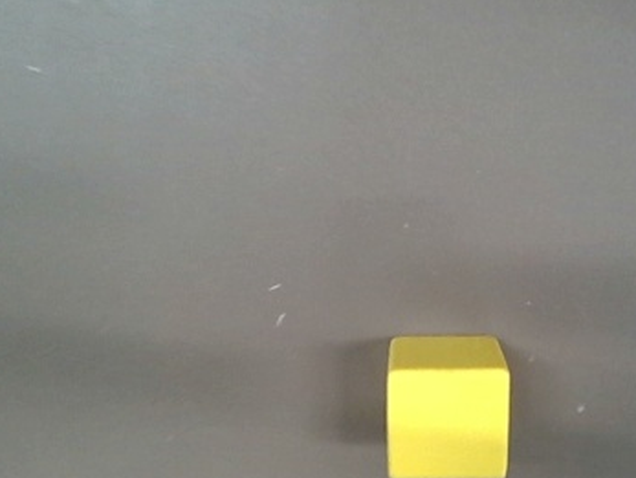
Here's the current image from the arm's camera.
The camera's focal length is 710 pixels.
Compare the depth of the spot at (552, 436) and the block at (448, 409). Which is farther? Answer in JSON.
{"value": "spot at (552, 436)"}

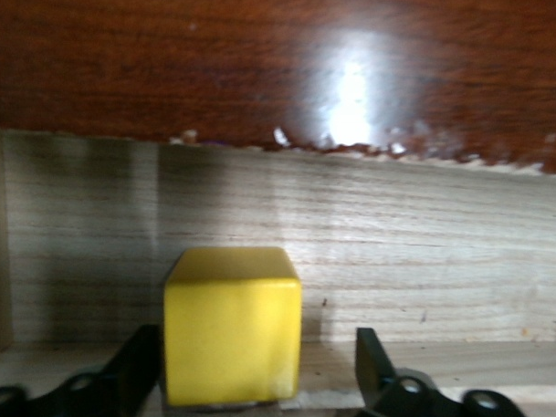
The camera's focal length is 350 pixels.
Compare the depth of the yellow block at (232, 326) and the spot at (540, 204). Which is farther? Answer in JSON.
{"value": "spot at (540, 204)"}

